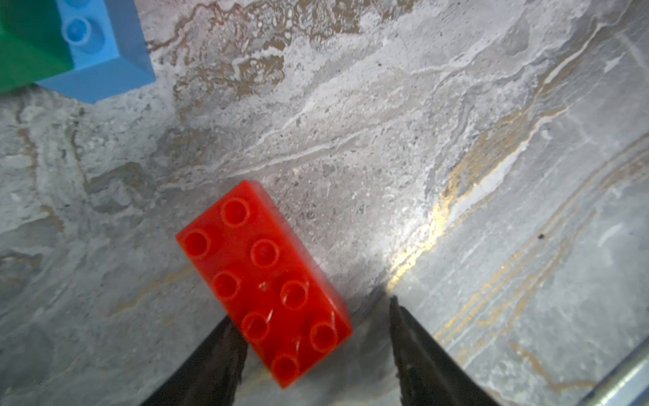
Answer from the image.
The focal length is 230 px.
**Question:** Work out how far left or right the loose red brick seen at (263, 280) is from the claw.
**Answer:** Left by 19mm.

